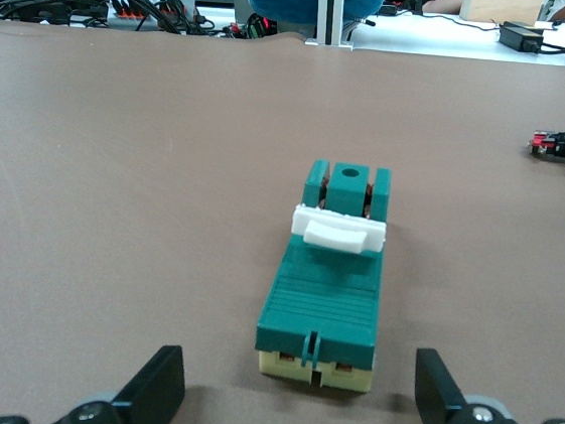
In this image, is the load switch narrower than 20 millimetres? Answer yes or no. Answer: no
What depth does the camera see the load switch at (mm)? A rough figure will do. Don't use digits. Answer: one hundred fifty-eight millimetres
